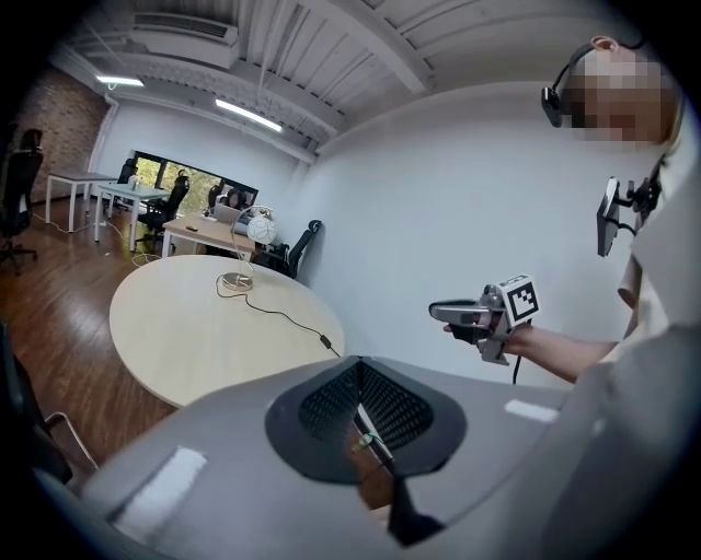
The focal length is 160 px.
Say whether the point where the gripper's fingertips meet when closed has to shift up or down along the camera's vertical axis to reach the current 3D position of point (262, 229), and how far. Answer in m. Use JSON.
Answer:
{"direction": "up", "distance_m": 0.261}

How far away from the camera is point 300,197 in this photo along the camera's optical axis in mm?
3001

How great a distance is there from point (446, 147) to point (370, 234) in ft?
2.84

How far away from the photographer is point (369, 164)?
4.950 ft

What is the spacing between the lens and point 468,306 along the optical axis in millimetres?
253

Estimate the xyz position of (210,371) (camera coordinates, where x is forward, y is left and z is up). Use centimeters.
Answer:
(30.4, 35.5, -23.2)

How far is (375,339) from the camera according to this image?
1053mm

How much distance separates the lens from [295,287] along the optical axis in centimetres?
101.2

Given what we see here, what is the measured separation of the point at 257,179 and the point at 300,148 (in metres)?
1.24

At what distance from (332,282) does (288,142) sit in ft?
10.50

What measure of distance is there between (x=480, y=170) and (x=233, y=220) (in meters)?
2.33

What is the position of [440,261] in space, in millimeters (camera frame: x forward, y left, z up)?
(833, -475, 90)

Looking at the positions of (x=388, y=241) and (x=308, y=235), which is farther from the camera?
(x=308, y=235)

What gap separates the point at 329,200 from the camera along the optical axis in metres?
1.99

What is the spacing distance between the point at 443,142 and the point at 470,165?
0.34 m

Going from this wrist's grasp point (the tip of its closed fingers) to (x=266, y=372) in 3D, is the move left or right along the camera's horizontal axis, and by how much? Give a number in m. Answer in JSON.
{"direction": "left", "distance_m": 0.251}

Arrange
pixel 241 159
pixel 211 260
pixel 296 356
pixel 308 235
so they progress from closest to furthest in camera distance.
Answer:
pixel 296 356, pixel 211 260, pixel 308 235, pixel 241 159

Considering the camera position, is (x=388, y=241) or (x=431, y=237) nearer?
(x=431, y=237)

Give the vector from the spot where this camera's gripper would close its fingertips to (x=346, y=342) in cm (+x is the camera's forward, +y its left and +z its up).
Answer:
(113.7, 5.9, -45.5)

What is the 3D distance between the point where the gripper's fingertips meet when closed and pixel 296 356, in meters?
0.49

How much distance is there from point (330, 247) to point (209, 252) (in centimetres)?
168.7

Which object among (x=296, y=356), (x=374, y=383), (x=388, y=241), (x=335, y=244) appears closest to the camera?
(x=374, y=383)

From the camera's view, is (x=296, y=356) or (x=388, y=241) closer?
(x=296, y=356)

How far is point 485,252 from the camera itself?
0.66 meters

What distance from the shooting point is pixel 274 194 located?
3475mm

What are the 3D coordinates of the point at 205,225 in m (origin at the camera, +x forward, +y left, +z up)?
(1.203, 1.380, 0.493)

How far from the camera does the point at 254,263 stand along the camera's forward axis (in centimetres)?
176.6
